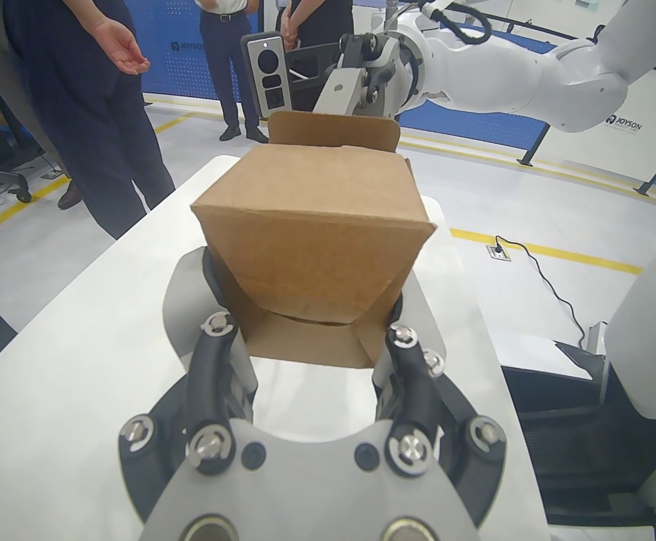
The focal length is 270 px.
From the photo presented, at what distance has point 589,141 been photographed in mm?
2657

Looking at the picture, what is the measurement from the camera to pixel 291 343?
114 millimetres

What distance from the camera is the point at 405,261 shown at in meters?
0.082

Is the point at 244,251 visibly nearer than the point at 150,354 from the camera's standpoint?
Yes

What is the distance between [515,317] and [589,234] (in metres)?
1.277

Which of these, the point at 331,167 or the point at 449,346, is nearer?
the point at 331,167

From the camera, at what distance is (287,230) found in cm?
7.5

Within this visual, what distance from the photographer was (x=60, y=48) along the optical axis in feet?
1.675

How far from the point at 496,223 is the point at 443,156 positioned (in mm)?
1108

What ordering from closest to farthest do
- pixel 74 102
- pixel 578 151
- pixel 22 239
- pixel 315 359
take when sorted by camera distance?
pixel 315 359, pixel 74 102, pixel 22 239, pixel 578 151

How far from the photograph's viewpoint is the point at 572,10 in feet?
9.773

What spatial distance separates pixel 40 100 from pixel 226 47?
1455mm

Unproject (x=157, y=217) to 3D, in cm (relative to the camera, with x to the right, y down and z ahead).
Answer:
(-31.0, -9.6, 45.9)

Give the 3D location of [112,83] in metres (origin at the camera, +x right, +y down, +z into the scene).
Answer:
(-0.589, -0.512, 0.648)

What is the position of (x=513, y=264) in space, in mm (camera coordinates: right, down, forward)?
(1076, -34, 1560)

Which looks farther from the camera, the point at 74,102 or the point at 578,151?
the point at 578,151

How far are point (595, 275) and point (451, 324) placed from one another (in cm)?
185.2

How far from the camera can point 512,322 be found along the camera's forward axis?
4.136 feet

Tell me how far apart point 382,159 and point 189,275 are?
0.086m

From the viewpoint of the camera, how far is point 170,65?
2.582 m

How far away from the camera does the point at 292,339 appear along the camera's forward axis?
0.369ft

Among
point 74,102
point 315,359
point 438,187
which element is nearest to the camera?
point 315,359

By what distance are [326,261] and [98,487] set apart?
0.285 meters
